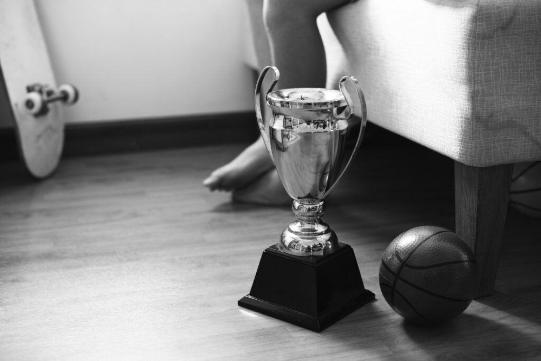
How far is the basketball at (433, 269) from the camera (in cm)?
171.5
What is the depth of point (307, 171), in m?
1.78
